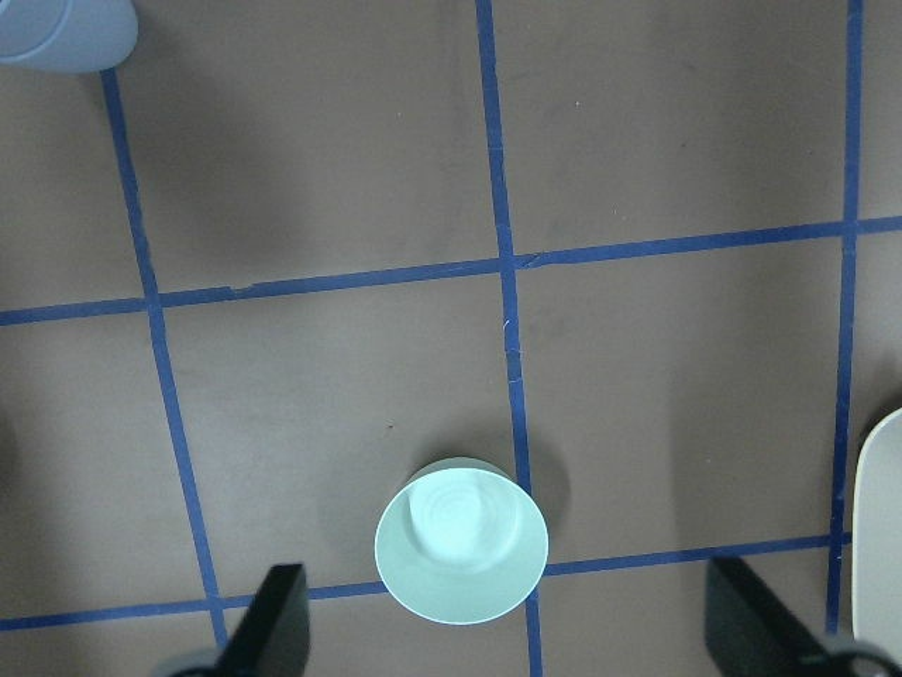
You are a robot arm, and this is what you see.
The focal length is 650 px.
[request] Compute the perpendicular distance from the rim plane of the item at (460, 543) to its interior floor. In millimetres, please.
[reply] 43 mm
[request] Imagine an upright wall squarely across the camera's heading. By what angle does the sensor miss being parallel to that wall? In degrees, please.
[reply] 76 deg
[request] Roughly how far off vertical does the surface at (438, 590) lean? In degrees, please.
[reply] 16 deg
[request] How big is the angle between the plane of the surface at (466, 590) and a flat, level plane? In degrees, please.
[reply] 76 deg
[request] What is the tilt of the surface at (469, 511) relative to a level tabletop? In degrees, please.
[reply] 2 deg
